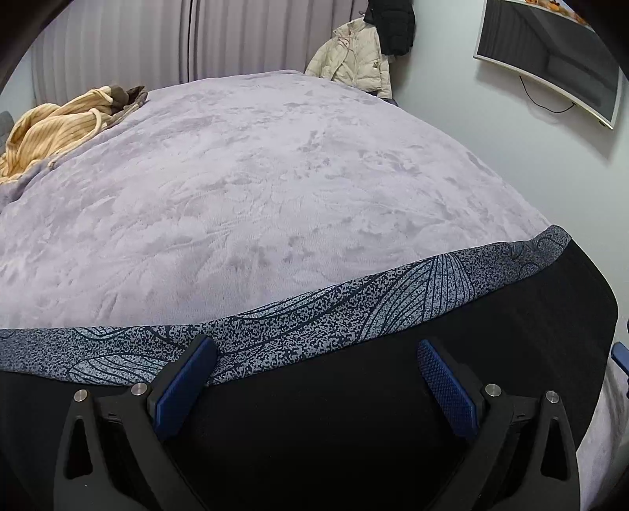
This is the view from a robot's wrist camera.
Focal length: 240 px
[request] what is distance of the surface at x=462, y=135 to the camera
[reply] ~952mm.
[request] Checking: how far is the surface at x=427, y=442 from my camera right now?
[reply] ~74mm.
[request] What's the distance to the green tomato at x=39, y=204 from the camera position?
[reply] Not in view.
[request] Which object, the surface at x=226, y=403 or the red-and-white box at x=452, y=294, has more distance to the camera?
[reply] Not visible.
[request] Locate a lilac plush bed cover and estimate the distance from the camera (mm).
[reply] x=256, y=176, 193mm
